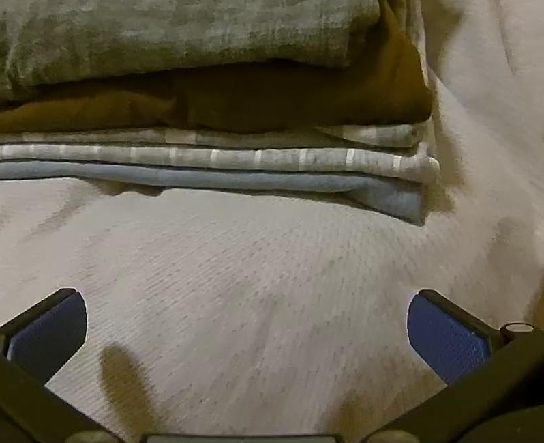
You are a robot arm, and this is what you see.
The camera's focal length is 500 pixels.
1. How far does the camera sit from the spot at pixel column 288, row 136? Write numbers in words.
one hundred ninety millimetres
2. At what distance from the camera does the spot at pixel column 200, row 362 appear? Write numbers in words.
one hundred fifty-seven millimetres
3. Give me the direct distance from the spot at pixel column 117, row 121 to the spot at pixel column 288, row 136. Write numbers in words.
seventy millimetres
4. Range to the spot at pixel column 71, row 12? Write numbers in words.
one hundred eighty-eight millimetres
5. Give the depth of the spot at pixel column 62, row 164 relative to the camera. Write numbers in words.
two hundred thirteen millimetres
